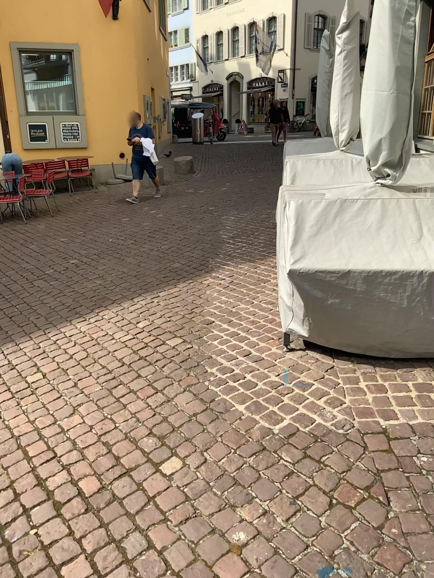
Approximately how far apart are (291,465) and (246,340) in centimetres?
116

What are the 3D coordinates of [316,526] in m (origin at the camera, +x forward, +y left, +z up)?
(1.72, -0.36, -0.87)

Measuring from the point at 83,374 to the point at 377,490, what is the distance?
5.86ft

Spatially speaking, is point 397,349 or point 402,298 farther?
point 397,349

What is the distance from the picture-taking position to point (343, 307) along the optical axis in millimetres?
2637

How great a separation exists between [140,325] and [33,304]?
1.20 meters

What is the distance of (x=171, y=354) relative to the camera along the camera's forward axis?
3035 mm

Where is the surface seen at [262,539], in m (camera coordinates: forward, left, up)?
(1.68, -0.16, -0.90)

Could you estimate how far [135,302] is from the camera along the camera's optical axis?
394cm

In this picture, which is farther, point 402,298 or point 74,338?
point 74,338

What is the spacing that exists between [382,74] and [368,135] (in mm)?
336

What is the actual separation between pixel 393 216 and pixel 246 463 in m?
1.58

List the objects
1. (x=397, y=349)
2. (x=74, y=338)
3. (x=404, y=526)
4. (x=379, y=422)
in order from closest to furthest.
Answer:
(x=404, y=526)
(x=379, y=422)
(x=397, y=349)
(x=74, y=338)

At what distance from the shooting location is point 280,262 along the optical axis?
2615mm

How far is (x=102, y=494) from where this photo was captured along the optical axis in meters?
1.97

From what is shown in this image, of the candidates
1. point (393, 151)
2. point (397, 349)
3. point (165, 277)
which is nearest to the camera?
point (397, 349)

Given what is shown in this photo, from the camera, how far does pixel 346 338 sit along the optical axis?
9.18ft

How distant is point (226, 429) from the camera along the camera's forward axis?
229cm

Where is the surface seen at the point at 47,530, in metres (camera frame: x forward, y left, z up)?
(1.83, 0.64, -0.95)

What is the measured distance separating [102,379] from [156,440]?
0.72 m

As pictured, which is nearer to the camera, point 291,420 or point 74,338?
point 291,420

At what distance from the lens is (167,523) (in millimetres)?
1795

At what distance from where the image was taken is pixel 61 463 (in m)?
2.18
